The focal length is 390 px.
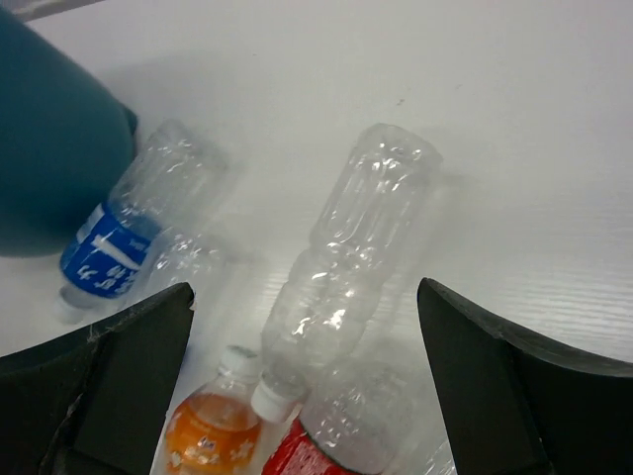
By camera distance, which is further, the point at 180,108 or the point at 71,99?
the point at 180,108

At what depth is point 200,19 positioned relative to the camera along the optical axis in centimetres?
43.3

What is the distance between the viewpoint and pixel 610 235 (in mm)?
245

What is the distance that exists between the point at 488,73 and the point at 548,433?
29.8 centimetres

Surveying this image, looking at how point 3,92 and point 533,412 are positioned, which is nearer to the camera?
point 533,412

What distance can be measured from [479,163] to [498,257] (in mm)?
71

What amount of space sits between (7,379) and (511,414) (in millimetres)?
92

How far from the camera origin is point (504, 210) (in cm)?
27.2

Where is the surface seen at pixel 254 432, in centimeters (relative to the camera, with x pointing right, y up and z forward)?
(-4.5, -13.5, 27.2)

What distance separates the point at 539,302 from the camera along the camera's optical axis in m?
0.251

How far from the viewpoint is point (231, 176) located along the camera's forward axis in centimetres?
36.6

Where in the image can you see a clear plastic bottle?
(361, 233)

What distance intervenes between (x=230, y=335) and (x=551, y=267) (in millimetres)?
246

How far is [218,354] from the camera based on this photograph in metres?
0.329

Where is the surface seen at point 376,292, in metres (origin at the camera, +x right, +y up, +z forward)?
(0.043, -0.039, 0.292)

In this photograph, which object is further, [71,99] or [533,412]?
[71,99]

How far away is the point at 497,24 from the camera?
1.002 feet

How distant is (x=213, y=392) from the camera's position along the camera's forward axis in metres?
0.275

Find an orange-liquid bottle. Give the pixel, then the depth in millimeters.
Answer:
(213, 435), 253 millimeters
